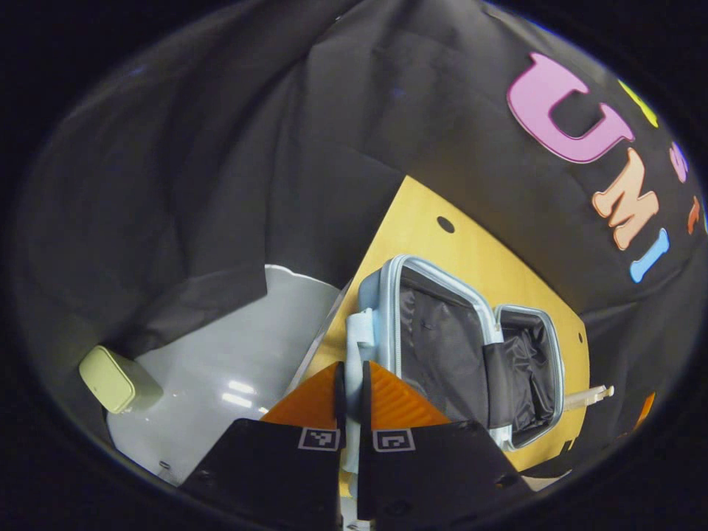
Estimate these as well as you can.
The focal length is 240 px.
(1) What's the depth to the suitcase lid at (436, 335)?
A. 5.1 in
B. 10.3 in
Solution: B.
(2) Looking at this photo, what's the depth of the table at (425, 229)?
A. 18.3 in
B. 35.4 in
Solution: A.
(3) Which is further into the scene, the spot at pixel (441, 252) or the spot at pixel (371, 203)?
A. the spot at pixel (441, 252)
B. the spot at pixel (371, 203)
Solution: B.
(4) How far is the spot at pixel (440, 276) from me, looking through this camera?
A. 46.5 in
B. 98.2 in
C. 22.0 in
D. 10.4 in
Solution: D.
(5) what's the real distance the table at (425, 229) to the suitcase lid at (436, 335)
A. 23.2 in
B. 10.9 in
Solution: B.
